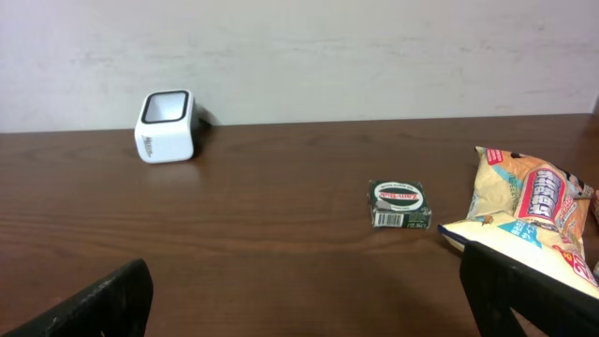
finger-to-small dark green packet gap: 11 inches
